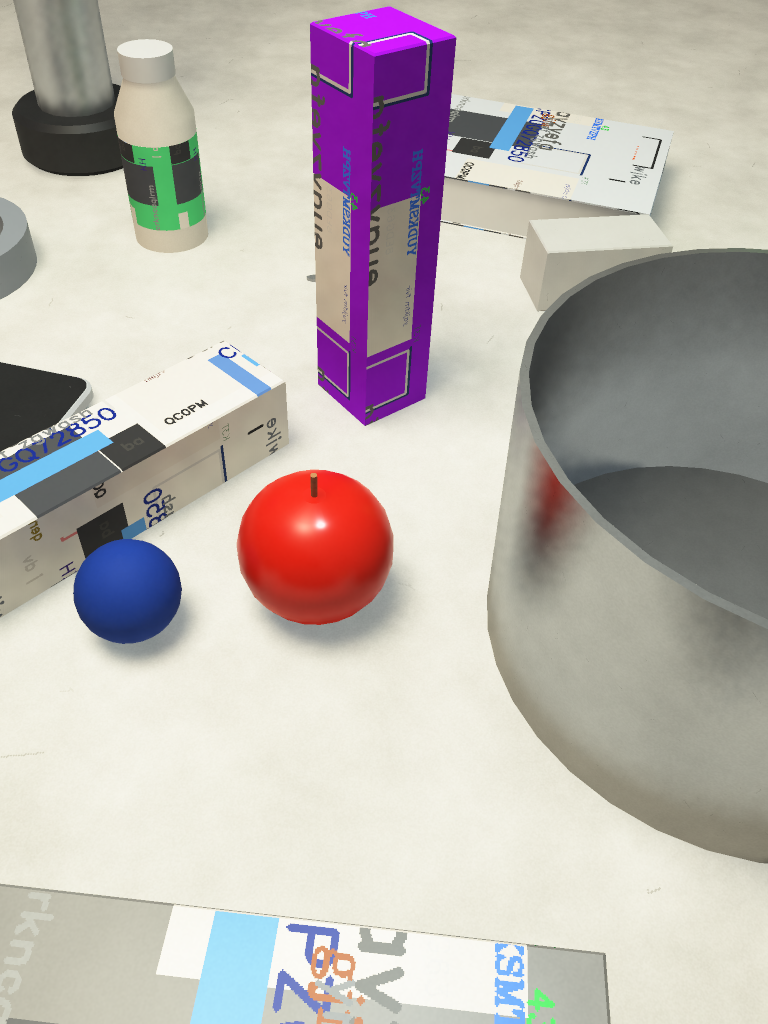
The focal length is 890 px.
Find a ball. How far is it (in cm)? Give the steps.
Position in the image: (127, 591)
Edges: (73, 591), (181, 591)
Apparent size = 181 - 73 = 108 px
Actual size ≈ 3.9 cm
Distance from the camera = focal length · actual size / apparent size = 890 · 3.9 / 108 = 32.1 cm
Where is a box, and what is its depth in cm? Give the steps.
Position in the image: (583, 251)
Edges: (521, 273), (648, 214)
Apparent size = √((648 - 521)² + (273 - 214)²) = 140 px
Actual size ≈ 8.2 cm
Distance from the camera = focal length · actual size / apparent size = 890 · 8.2 / 140 = 52.1 cm
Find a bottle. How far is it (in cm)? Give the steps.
Position in the image: (159, 150)
Edges: (120, 152), (197, 139)
Apparent size = √((197 - 120)² + (152 - 139)²) = 78 px
Actual size ≈ 4.5 cm
Distance from the camera = focal length · actual size / apparent size = 890 · 4.5 / 78 = 51.3 cm
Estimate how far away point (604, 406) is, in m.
0.385
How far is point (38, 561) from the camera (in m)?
0.351
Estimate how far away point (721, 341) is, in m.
0.375
